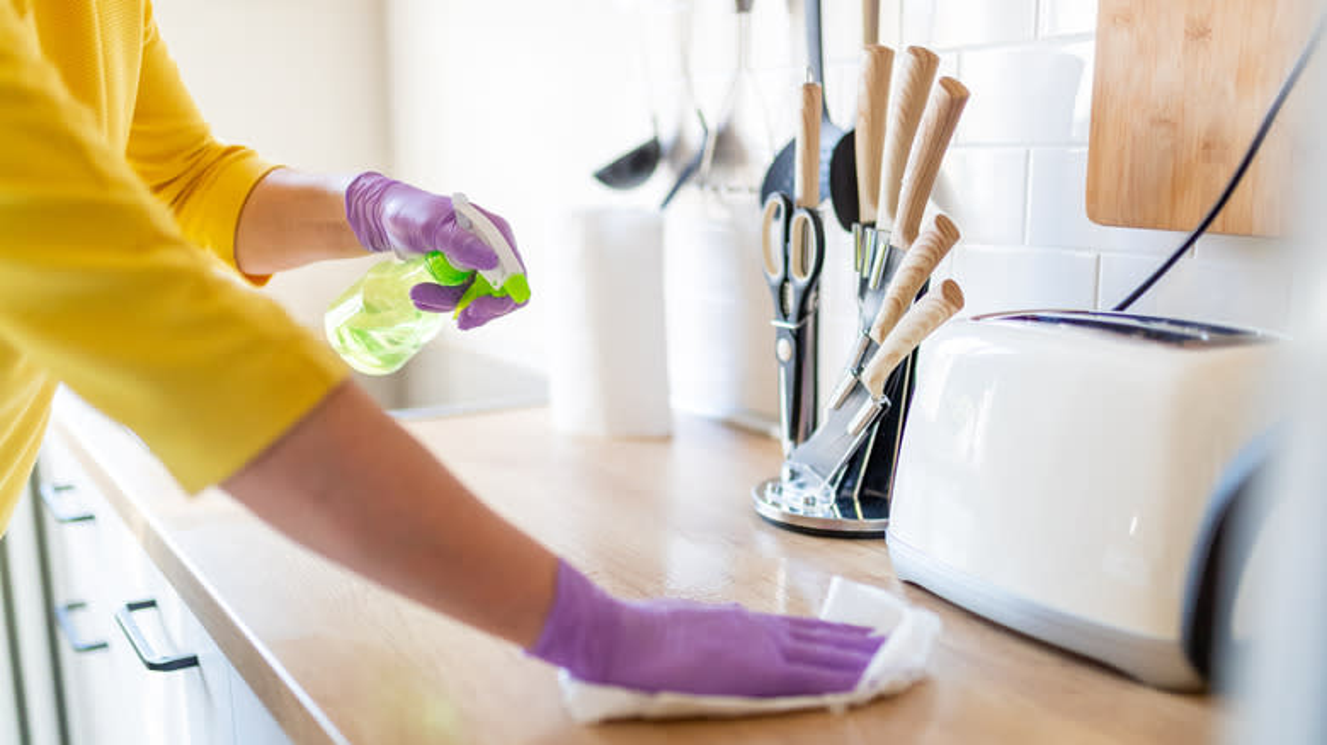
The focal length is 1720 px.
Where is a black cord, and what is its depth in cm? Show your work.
Location: (1239, 169)
Edges: (1127, 308), (1324, 16)
Apparent span = √((1324 - 1127)² + (308 - 16)²) = 352 px
Physical span ≈ 21.7 cm
Distance from the camera = focal length · physical span / apparent span = 1720 · 21.7 / 352 = 106.0 cm
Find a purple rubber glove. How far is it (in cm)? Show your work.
Location: (698, 645)
Edges: (545, 628), (868, 662)
Apparent span = √((868 - 545)² + (662 - 628)²) = 325 px
Physical span ≈ 18.5 cm
Distance from the camera = focal length · physical span / apparent span = 1720 · 18.5 / 325 = 97.9 cm
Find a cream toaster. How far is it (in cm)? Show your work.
Location: (1077, 478)
Edges: (985, 614), (1183, 322)
Apparent span = √((1183 - 985)² + (614 - 322)²) = 353 px
Physical span ≈ 21.3 cm
Distance from the camera = focal length · physical span / apparent span = 1720 · 21.3 / 353 = 103.8 cm
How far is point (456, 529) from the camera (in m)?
0.91
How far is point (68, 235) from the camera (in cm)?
86.0
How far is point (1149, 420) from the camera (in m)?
1.00
